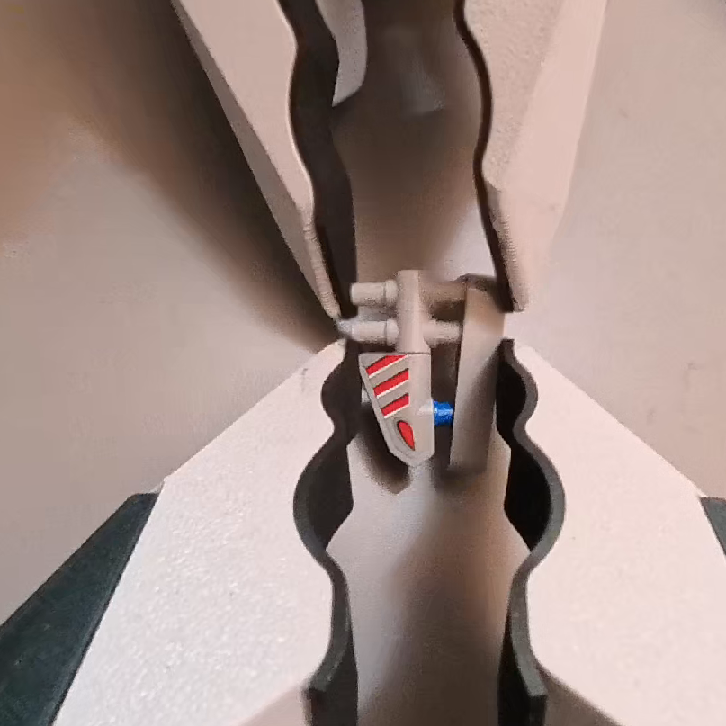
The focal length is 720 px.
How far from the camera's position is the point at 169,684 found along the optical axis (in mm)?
70

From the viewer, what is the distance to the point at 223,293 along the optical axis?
15.9 centimetres

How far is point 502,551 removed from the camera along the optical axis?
146mm

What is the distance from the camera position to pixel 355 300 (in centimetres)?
14.8

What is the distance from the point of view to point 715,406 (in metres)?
0.165

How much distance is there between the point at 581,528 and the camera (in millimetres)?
85

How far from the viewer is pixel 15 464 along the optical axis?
5.55 inches

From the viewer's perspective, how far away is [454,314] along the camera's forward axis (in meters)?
0.147
